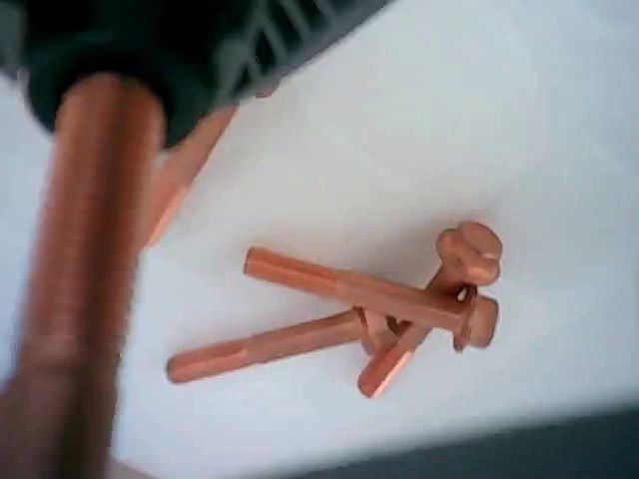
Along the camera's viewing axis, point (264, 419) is 20.2 cm out.
